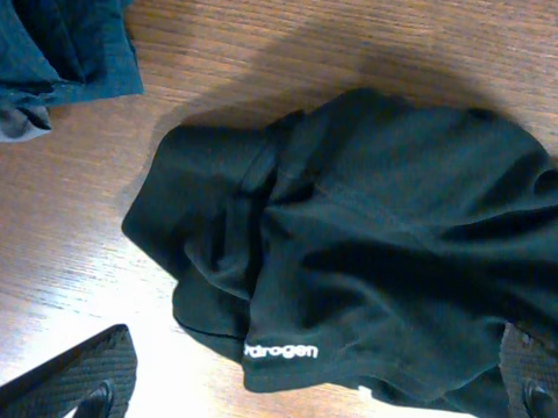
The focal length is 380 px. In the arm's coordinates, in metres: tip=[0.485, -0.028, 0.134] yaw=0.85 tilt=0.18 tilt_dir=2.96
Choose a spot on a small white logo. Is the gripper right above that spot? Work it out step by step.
Small white logo: at (256, 352)
Spot straight below the gripper: (339, 212)
Error right in the picture ~ -0.044 m
Error up in the picture ~ -0.081 m
Picture right, in the arm's axes = (cos(yaw), sin(yaw)) = (cos(0.85), sin(0.85)) = (0.660, 0.751)
Picture up, in the arm's axes = (-sin(yaw), cos(yaw)) = (-0.751, 0.660)
Move = error right * picture right + error up * picture up = -0.044 * (0.660, 0.751) + (-0.081) * (-0.751, 0.660) = (0.032, -0.087) m
New position = tip + move = (0.485, -0.028) + (0.032, -0.087) = (0.517, -0.115) m
Length of the move = sqrt(0.032**2 + (-0.087)**2) = 0.093 m
Lined up (within 0.02 m)? 0.093 >= 0.02, so no
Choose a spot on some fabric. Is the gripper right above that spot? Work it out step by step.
Fabric: at (367, 230)
Spot straight below the gripper: (339, 212)
Error right in the picture ~ 0.015 m
Error up in the picture ~ -0.013 m
Picture right, in the arm's axes = (cos(yaw), sin(yaw)) = (cos(0.85), sin(0.85)) = (0.660, 0.751)
Picture up, in the arm's axes = (-sin(yaw), cos(yaw)) = (-0.751, 0.660)
Move = error right * picture right + error up * picture up = 0.015 * (0.660, 0.751) + (-0.013) * (-0.751, 0.660) = (0.020, 0.003) m
New position = tip + move = (0.485, -0.028) + (0.020, 0.003) = (0.505, -0.025) m
Length of the move = sqrt(0.020**2 + 0.003**2) = 0.02022 m
Lined up (within 0.02 m)? 0.02022 >= 0.02, so no
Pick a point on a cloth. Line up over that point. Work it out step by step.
Cloth: at (65, 65)
Spot straight below the gripper: (339, 212)
Error right in the picture ~ -0.136 m
Error up in the picture ~ 0.072 m
Picture right, in the arm's axes = (cos(yaw), sin(yaw)) = (cos(0.85), sin(0.85)) = (0.660, 0.751)
Picture up, in the arm's axes = (-sin(yaw), cos(yaw)) = (-0.751, 0.660)
Move = error right * picture right + error up * picture up = -0.136 * (0.660, 0.751) + 0.072 * (-0.751, 0.660) = (-0.144, -0.055) m
New position = tip + move = (0.485, -0.028) + (-0.144, -0.055) = (0.341, -0.083) m
Length of the move = sqrt((-0.144)**2 + (-0.055)**2) = 0.154 m
Already lined up (within 0.02 m)? 0.154 >= 0.02, so no
